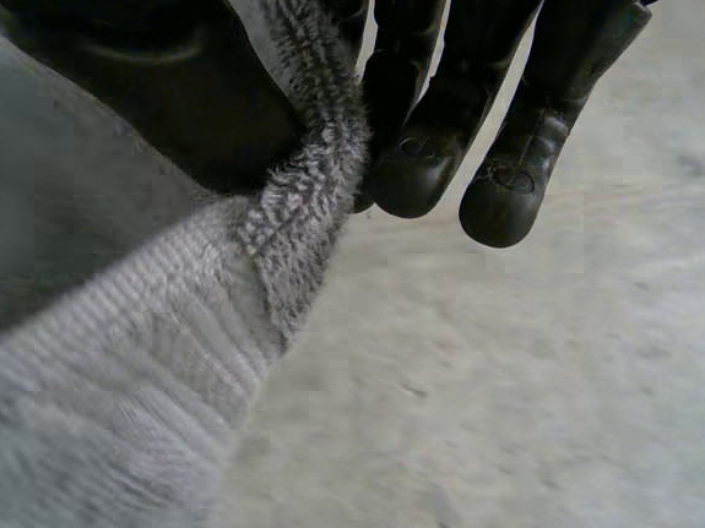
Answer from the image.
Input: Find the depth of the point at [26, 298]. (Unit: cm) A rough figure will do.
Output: 49
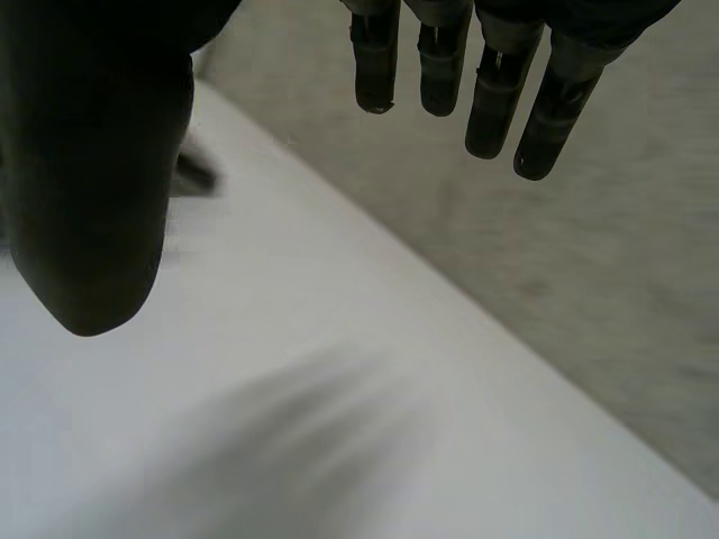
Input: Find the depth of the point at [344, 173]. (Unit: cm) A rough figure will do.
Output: 76
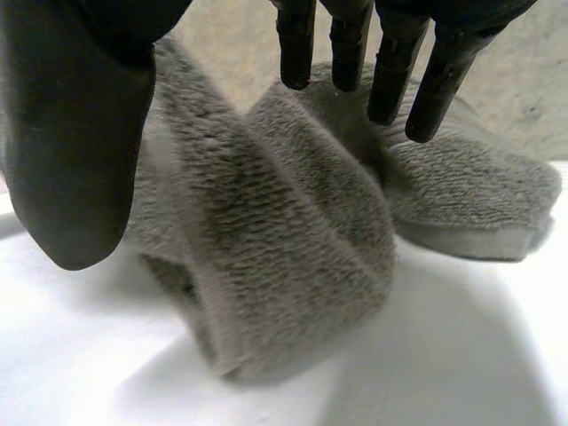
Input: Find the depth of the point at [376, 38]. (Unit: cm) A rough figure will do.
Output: 60
